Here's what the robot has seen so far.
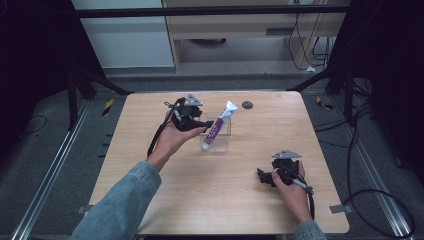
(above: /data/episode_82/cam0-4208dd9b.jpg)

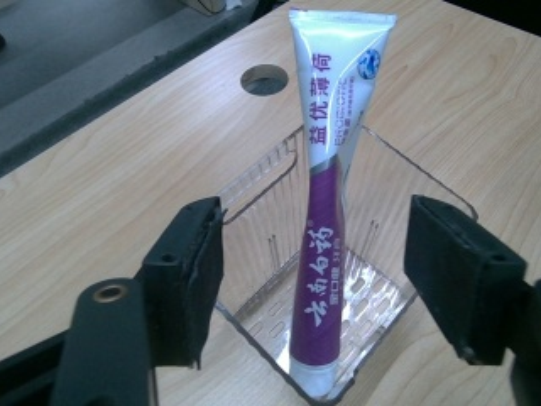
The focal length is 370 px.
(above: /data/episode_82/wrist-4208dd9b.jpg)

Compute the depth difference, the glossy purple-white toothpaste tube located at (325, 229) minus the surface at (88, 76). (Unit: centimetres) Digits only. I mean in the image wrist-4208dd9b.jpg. -119.3
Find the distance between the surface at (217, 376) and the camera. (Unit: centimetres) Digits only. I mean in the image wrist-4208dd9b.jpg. 22.8
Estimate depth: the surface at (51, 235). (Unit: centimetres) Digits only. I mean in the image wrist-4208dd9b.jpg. 29.0
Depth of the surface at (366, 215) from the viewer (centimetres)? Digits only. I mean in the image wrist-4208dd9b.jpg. 22.4
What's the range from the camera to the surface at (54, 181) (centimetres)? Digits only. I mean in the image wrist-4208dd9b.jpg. 32.0
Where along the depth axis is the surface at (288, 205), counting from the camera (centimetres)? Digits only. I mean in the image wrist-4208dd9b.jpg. 20.9
